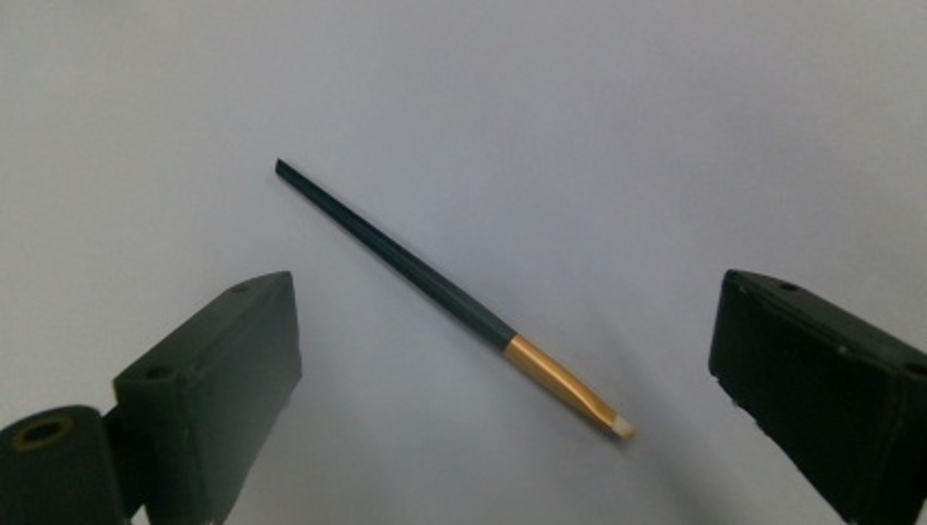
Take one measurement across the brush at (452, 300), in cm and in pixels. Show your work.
Real span ≈ 14.9 cm
Endpoints: (276, 166), (631, 437)
Span in the image = √((631 - 276)² + (437 - 166)²) = 447 px
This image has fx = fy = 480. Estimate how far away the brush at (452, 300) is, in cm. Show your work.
Depth = focal length × real span / span in the image = 480 × 14.9 / 447 = 16.0 cm
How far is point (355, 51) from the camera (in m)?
0.193
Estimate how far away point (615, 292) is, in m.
0.149
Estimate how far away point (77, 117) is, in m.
0.199
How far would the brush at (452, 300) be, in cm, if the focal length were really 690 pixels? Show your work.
Depth = focal length × real span / span in the image = 690 × 14.9 / 447 = 23.0 cm
